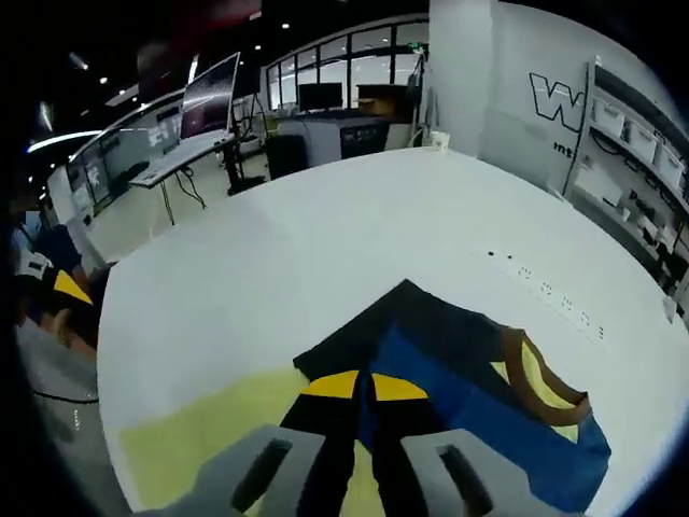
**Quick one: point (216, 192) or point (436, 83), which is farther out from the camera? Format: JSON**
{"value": "point (216, 192)"}

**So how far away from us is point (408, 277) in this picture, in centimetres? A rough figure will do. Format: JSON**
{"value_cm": 26}

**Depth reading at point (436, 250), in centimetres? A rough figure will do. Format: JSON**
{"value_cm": 30}

